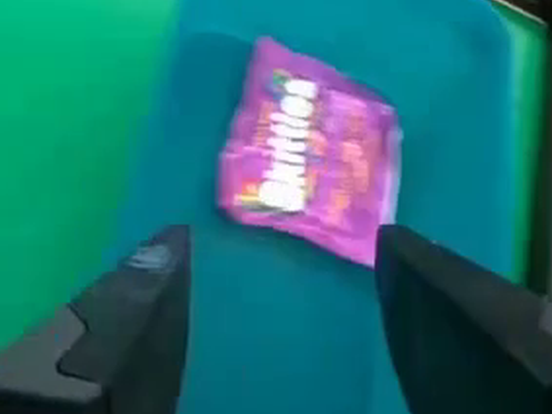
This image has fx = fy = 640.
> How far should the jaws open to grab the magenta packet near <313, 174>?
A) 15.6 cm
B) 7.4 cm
B)
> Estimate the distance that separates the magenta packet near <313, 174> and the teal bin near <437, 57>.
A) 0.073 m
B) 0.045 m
A)
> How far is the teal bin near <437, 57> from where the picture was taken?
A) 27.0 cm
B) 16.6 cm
A)
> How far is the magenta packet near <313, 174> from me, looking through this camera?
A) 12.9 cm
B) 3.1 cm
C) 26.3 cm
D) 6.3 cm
C)
